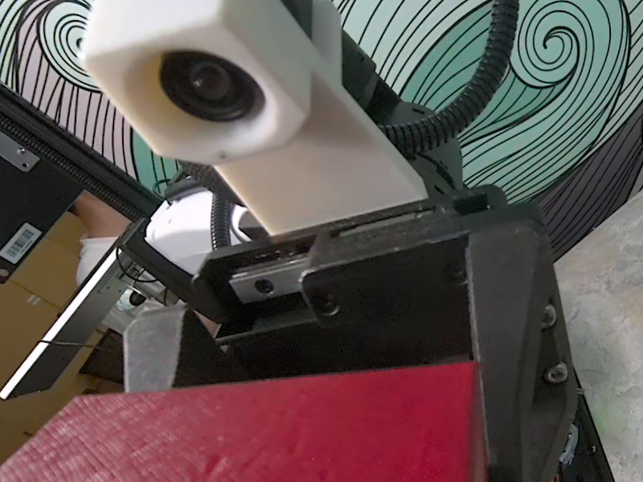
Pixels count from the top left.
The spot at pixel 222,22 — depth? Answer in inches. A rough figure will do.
4 inches.
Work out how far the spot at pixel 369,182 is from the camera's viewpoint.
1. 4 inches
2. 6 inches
2.
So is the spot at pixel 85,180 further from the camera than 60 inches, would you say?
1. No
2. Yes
1.
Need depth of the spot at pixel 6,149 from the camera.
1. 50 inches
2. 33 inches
2.
